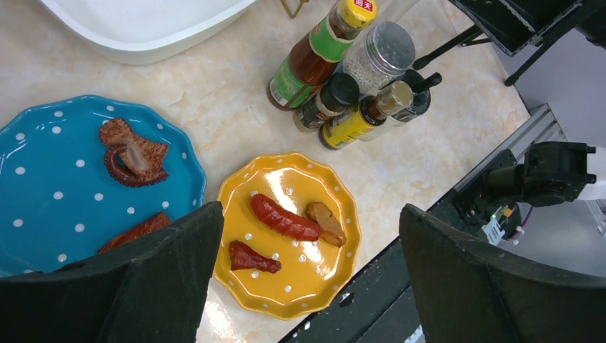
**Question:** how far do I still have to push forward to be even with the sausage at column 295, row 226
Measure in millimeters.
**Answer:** about 101 mm

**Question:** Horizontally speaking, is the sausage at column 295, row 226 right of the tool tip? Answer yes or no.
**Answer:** no

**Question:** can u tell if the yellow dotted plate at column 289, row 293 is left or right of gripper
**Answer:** left

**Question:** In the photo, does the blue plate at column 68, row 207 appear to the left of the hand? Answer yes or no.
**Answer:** yes

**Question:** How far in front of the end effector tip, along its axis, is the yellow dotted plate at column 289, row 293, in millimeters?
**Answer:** about 45 mm

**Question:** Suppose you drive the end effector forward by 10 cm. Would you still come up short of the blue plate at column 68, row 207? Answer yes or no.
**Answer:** no

